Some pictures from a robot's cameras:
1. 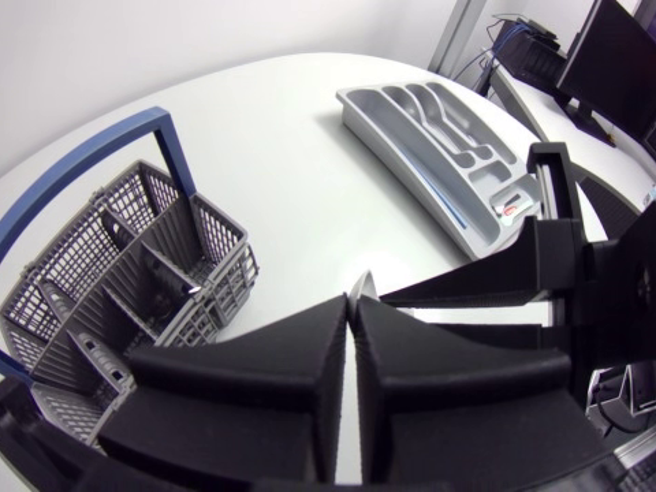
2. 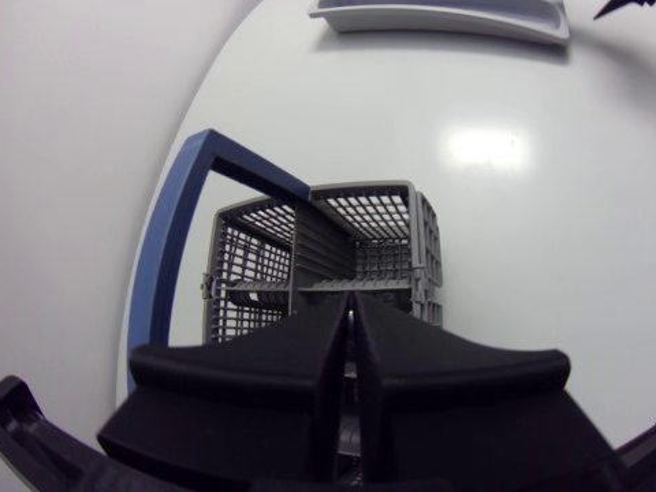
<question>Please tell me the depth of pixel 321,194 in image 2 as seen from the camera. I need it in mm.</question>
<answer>193 mm.</answer>
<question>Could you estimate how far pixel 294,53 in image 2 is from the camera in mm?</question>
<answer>423 mm.</answer>
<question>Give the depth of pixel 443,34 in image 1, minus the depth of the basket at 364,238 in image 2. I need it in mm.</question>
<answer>413 mm.</answer>
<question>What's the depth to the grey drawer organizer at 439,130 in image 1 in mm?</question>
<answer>563 mm.</answer>
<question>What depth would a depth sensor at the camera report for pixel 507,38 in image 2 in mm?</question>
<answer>277 mm.</answer>
